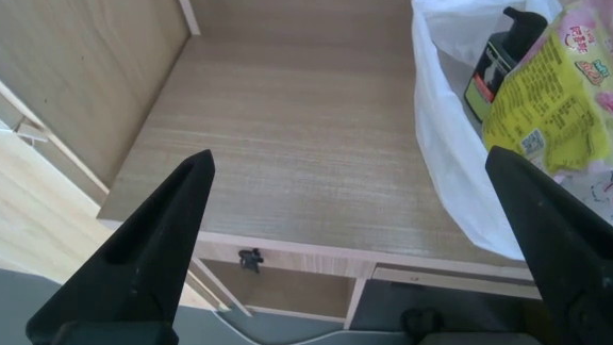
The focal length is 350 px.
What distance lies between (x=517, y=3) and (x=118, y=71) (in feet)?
1.533

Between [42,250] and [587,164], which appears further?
[42,250]

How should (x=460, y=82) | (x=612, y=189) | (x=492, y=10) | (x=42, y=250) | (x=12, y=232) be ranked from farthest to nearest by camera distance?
(x=42, y=250)
(x=12, y=232)
(x=460, y=82)
(x=492, y=10)
(x=612, y=189)

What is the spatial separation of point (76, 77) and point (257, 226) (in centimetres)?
23.7

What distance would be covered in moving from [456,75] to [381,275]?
0.292m

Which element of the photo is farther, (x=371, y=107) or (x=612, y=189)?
(x=371, y=107)

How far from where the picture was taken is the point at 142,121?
479mm

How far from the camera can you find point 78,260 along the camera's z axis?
27.28 inches

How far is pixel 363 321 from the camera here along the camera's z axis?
3.227 ft

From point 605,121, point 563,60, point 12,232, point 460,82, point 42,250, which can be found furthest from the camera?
point 42,250

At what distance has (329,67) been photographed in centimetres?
51.4

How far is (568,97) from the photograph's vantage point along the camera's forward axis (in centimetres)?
28.7

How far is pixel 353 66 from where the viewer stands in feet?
1.687

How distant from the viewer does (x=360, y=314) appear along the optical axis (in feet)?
3.260

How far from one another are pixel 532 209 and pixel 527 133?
0.912ft

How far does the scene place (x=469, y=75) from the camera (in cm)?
48.5

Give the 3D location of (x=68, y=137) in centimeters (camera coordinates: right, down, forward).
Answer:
(-24.1, -3.5, 36.4)

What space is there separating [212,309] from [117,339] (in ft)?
3.112

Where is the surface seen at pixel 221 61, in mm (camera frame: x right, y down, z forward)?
(-125, -162, 524)

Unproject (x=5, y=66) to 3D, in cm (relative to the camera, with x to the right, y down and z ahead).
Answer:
(-24.3, -8.6, 29.3)

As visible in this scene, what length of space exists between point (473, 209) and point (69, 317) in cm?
31.8

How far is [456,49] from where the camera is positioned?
1.584ft

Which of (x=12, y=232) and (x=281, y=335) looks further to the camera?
(x=281, y=335)
